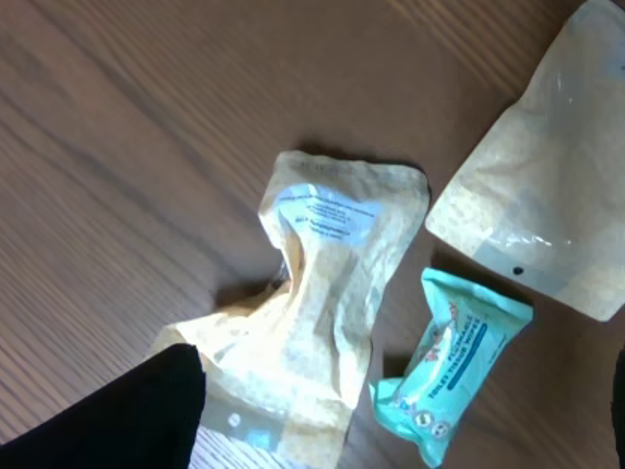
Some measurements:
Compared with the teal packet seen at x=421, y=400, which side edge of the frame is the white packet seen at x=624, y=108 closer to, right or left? Right.
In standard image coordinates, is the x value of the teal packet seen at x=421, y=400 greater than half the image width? Yes.
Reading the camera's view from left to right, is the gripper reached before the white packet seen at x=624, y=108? Yes.
